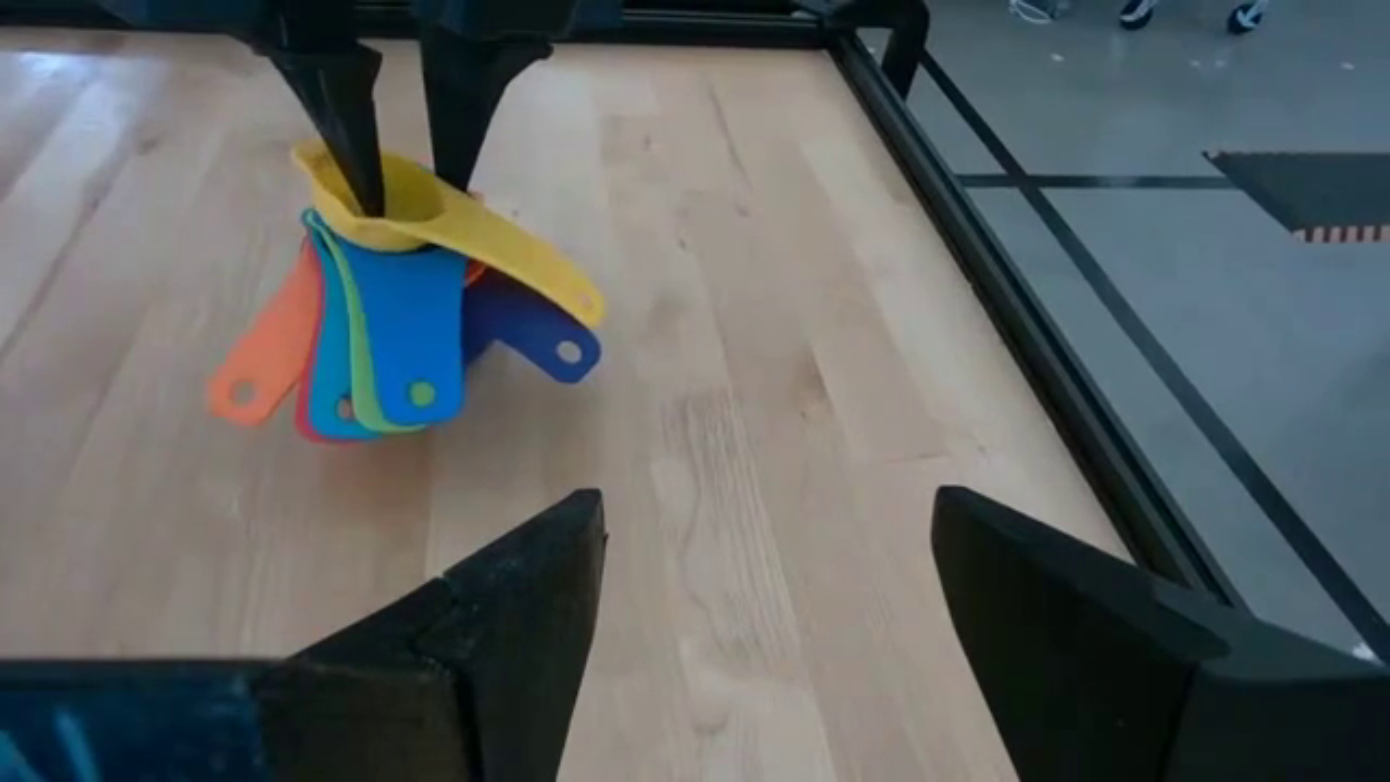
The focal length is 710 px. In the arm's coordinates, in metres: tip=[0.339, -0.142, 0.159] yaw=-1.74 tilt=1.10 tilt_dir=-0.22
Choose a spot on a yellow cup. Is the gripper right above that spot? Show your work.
Yellow cup: pixel (468, 235)
Where the gripper would land: below the picture
Offset right in the picture ~ -0.093 m
Offset up in the picture ~ 0.172 m
Picture right, in the arm's axes = (cos(yaw), sin(yaw)) = (cos(-1.74), sin(-1.74)) = (-0.168, -0.986)
Picture up, in the arm's axes = (-sin(yaw), cos(yaw)) = (0.986, -0.168)
Move = offset right * picture right + offset up * picture up = -0.093 * (-0.168, -0.986) + 0.172 * (0.986, -0.168) = (0.185, 0.063) m
Goal = tip + move = (0.339, -0.142) + (0.185, 0.063) = (0.524, -0.079) m
Length of the move = sqrt(0.185**2 + 0.063**2) = 0.195 m
Lined up (within 0.02 m)? 0.195 >= 0.02, so no
